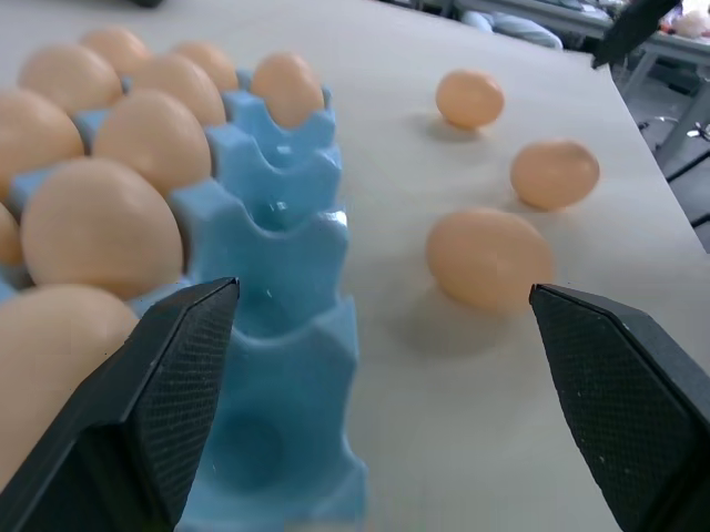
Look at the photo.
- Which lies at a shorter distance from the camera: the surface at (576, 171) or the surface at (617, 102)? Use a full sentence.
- In the depth comparison of the surface at (576, 171) and the surface at (617, 102), the closer one is the surface at (576, 171).
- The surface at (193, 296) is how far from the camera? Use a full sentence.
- In this image, the depth of the surface at (193, 296) is roughly 8.4cm.
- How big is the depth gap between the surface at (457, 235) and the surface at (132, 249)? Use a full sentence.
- The front-to-back separation from the surface at (132, 249) back to the surface at (457, 235) is 5.2cm.
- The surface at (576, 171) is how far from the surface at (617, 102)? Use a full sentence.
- The straight-line distance between the surface at (617, 102) and the surface at (576, 171) is 30.4cm.
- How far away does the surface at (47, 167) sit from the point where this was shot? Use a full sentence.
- The distance from the camera to the surface at (47, 167) is 14.1cm.
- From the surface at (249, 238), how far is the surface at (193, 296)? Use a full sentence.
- From the surface at (249, 238) to the surface at (193, 296) it is 6.4cm.
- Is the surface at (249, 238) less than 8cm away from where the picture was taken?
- No
